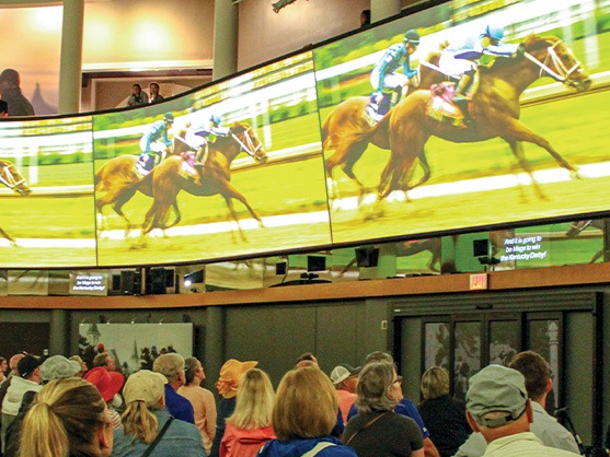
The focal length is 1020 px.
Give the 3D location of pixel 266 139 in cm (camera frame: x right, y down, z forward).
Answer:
(-47, -108, 1250)

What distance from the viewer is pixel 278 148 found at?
1231cm

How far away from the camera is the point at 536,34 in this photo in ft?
29.6

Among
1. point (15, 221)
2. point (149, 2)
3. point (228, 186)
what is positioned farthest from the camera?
point (149, 2)

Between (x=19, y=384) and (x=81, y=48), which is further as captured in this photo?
(x=81, y=48)

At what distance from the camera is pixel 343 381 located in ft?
24.1

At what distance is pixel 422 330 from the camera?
1073 centimetres

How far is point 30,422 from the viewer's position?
2.45 meters

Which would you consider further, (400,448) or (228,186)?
(228,186)

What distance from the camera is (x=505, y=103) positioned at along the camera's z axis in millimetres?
9334

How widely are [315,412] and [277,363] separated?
31.0ft

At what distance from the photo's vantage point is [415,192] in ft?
34.3

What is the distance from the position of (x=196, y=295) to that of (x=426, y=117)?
542cm

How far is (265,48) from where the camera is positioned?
17.2m

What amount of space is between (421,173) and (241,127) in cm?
334

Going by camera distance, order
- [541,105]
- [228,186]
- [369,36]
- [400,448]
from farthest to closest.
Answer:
1. [228,186]
2. [369,36]
3. [541,105]
4. [400,448]

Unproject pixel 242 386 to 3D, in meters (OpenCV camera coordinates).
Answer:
(-0.33, 0.83, 5.31)

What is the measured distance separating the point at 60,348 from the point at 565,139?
985cm

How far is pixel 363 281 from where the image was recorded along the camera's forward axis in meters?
11.5

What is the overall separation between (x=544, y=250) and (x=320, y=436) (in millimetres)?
6204

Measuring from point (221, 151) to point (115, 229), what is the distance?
274cm

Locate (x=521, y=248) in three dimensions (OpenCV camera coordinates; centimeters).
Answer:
(203, 19, 962)

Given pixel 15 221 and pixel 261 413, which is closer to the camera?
pixel 261 413
